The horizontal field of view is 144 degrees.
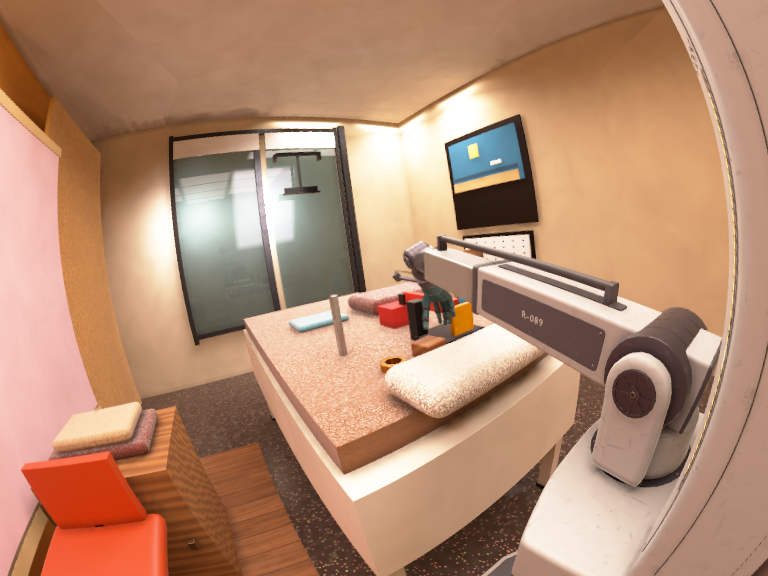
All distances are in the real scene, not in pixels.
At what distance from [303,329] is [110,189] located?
109.96 inches

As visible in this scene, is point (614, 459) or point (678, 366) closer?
point (678, 366)

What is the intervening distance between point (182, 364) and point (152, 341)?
40.9 cm

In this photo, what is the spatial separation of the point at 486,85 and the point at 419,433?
324.1 cm

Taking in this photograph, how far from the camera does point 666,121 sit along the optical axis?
1276mm

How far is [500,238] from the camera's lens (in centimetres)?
289.0

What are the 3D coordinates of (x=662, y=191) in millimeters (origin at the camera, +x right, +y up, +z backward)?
(2032, 704, -1481)

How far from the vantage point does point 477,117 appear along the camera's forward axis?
109.39 inches

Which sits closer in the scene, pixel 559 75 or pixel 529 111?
pixel 559 75

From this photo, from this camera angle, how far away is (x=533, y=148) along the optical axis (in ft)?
7.733

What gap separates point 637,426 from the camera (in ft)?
0.706

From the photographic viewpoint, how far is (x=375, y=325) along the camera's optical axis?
1407mm

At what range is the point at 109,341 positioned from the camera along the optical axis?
5.966 ft

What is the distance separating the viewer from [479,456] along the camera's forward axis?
2.175 ft

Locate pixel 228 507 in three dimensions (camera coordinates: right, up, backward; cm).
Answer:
(-80.0, -113.0, -113.7)

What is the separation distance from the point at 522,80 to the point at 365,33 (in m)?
1.512

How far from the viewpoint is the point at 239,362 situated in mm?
3003

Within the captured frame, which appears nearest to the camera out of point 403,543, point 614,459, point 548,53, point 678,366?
point 678,366

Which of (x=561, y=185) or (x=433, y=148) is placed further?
(x=433, y=148)

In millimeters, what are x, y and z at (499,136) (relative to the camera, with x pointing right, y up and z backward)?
(1131, 1484, -2583)

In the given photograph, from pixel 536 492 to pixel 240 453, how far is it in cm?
173.2

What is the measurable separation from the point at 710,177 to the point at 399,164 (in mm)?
3606

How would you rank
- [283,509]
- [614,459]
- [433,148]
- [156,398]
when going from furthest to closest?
[433,148] > [156,398] > [283,509] > [614,459]
